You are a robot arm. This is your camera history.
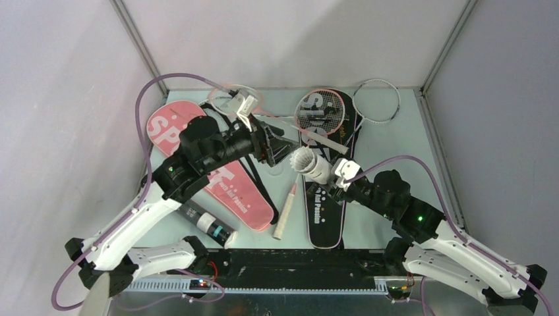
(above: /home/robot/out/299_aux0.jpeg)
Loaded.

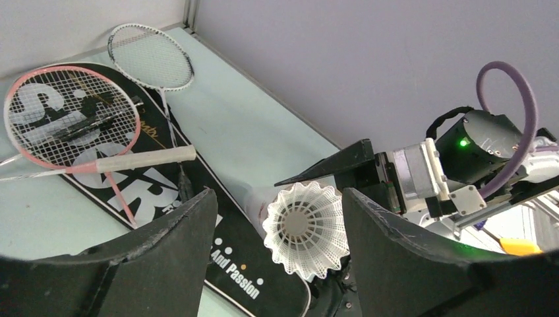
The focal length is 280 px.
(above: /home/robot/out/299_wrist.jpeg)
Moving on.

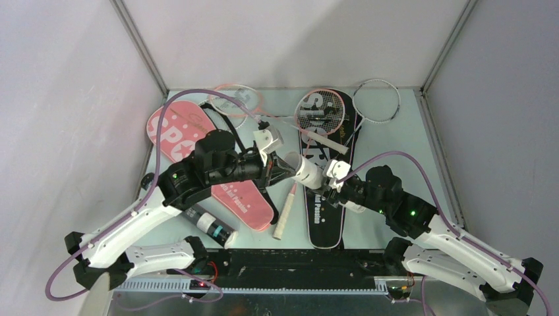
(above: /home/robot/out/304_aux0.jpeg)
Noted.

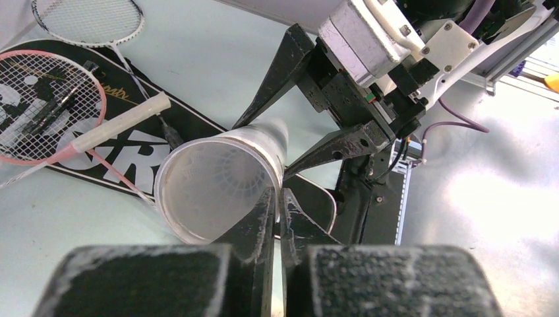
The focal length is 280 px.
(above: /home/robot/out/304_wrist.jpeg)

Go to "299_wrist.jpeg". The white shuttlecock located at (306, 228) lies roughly 9 centimeters from the fingertips.
